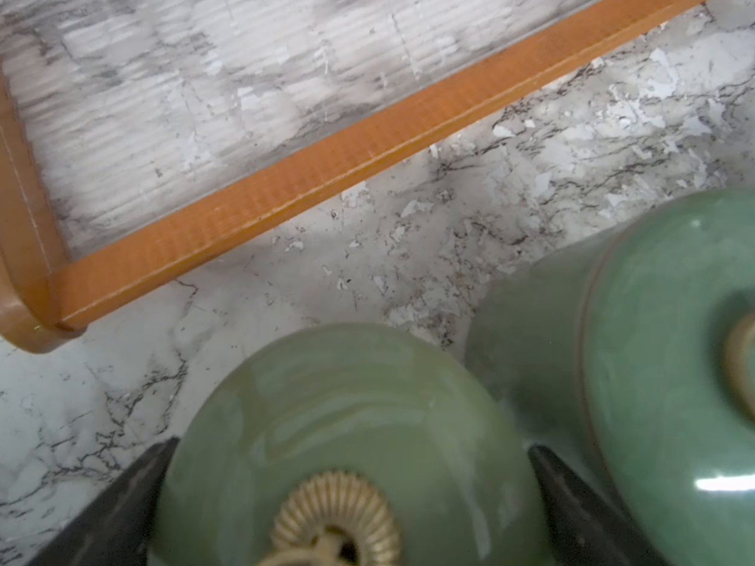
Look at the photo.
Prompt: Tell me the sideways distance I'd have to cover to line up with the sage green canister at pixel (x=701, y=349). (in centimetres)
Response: 6.4 cm right

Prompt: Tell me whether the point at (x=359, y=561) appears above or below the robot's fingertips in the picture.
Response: below

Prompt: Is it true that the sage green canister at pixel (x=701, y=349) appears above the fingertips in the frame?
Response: yes

